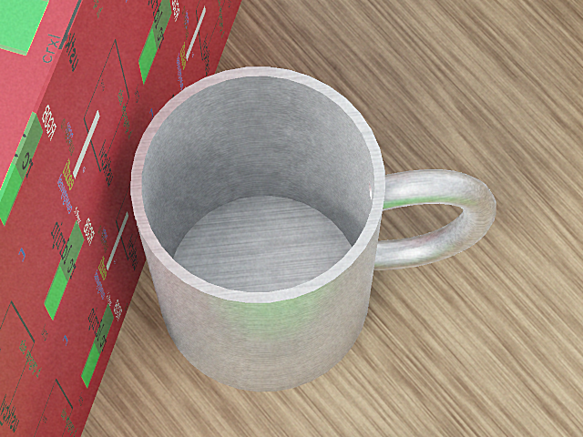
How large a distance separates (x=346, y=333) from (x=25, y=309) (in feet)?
0.427

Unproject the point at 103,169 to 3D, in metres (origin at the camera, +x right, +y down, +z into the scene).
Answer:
(-0.052, -0.014, 0.429)

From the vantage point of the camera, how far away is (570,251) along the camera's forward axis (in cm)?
52.7

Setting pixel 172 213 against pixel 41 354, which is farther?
pixel 172 213

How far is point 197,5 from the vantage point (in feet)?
1.599

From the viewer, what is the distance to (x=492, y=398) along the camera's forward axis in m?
0.509

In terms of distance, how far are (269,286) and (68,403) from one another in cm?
8.4

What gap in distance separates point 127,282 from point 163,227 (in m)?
0.028

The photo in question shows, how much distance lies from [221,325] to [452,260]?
112 mm

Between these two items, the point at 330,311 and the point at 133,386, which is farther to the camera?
the point at 133,386

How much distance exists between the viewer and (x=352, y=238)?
1.694 ft

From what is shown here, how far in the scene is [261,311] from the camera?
1.397ft

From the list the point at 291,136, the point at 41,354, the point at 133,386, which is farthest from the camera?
the point at 133,386

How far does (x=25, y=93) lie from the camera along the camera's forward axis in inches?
13.86

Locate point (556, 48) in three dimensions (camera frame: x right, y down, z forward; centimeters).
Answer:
(9.5, -6.1, 55.4)

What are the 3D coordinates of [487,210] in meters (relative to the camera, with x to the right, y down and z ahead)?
(0.059, -0.002, 0.460)

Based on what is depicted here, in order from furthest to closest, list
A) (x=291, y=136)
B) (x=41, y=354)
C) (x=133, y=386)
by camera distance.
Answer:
(x=133, y=386)
(x=291, y=136)
(x=41, y=354)

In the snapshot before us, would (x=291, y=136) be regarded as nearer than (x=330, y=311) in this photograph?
No

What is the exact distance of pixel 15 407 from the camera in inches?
16.11

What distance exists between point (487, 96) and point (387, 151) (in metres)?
0.042

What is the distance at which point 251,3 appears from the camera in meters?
0.561

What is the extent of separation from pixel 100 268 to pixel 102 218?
22 millimetres

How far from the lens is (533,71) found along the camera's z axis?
0.551 meters
